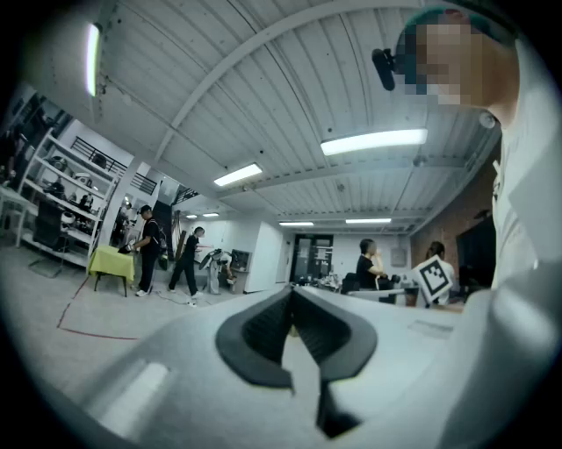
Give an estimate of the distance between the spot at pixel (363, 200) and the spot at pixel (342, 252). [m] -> They're about 2.272 metres apart.
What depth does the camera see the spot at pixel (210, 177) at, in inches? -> It's 109.7 inches away.
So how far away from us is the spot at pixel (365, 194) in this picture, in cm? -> 251.3 centimetres, roughly.
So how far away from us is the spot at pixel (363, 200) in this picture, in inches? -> Roughly 108.0 inches from the viewpoint.
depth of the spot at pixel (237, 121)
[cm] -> Looks like 141.0 centimetres.
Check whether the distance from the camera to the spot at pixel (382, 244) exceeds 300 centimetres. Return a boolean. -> true
